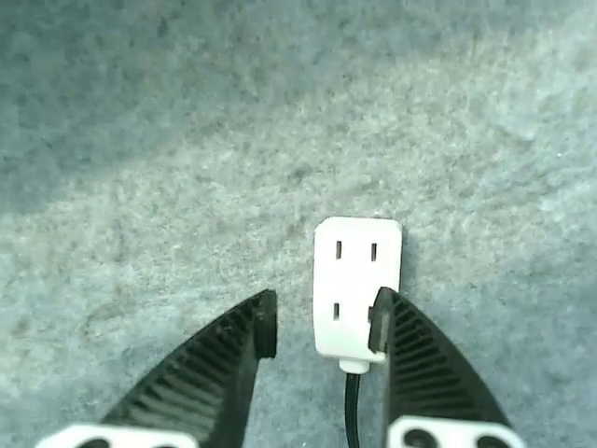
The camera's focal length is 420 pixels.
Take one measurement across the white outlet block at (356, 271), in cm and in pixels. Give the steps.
Real size ~ 5.9 cm
Edge pixels: (352, 372), (359, 217)
Size in pixels = sqrt((359 - 352)**2 + (372 - 217)**2) = 155 px
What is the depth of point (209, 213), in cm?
16.8
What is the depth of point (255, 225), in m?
0.167
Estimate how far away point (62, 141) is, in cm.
17.2
